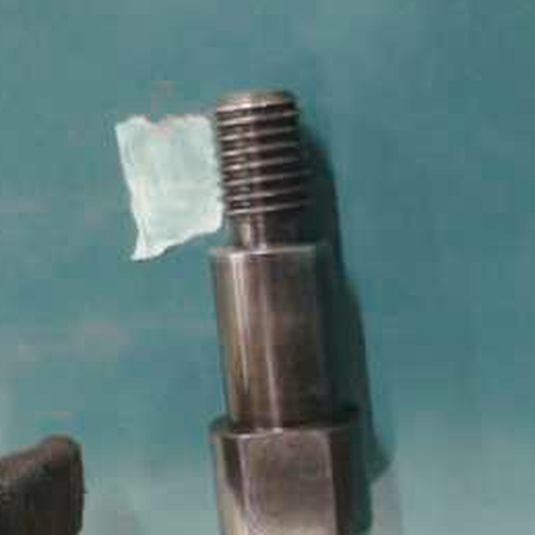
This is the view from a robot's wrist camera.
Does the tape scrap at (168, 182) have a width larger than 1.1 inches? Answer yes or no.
No
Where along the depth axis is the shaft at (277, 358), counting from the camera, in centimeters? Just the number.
16.6
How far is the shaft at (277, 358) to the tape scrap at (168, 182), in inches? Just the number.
1.1
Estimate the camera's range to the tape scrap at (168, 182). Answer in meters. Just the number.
0.173
